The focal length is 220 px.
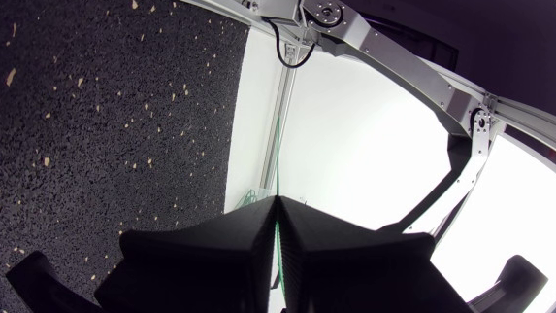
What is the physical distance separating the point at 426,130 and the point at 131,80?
2.662ft

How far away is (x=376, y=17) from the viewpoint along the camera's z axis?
209.9 centimetres

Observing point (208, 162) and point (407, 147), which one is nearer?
point (208, 162)

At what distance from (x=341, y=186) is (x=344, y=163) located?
9.4 cm

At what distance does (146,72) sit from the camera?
15.5 centimetres

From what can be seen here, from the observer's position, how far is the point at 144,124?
175 mm

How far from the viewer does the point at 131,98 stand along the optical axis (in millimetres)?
150

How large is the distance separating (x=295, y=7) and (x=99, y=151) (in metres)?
0.282

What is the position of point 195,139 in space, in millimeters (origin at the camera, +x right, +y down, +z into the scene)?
(-108, -21, 276)

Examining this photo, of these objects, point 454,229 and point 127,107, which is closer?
point 127,107

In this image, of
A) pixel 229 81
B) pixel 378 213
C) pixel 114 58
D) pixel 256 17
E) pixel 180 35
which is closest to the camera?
pixel 114 58

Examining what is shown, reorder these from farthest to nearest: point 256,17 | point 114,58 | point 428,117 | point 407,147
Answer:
point 407,147 → point 428,117 → point 256,17 → point 114,58

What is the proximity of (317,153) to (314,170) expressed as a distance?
0.071 metres

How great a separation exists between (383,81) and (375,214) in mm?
518

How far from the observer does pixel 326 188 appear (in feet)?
2.715

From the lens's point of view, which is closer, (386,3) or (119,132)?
(119,132)

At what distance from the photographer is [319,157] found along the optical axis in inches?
31.03

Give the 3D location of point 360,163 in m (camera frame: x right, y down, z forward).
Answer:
(0.296, 0.029, 0.756)

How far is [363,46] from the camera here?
25.2 centimetres

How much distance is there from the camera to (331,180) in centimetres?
81.0

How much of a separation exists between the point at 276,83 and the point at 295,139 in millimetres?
229

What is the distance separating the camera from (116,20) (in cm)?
10.3

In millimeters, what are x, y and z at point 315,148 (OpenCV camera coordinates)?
(135, -29, 778)
